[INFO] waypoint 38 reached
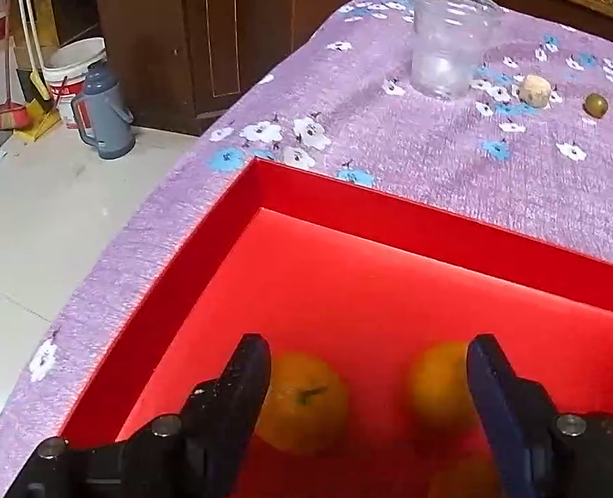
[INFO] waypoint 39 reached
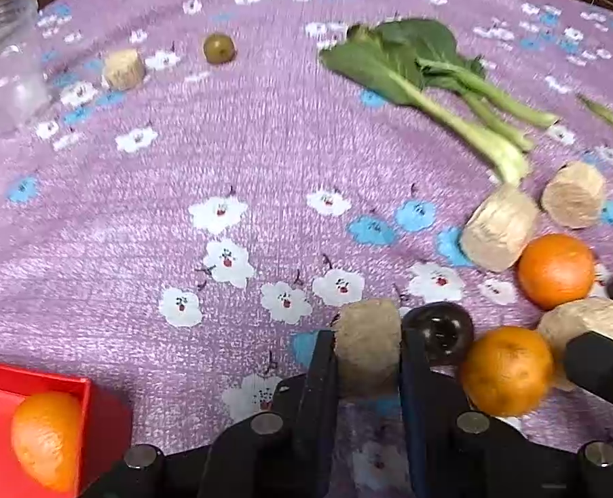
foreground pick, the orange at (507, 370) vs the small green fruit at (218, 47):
The orange.
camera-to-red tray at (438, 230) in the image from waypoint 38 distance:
19.0cm.
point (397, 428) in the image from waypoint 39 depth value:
13.7cm.
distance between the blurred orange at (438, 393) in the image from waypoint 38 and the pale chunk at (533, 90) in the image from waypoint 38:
30.2cm.
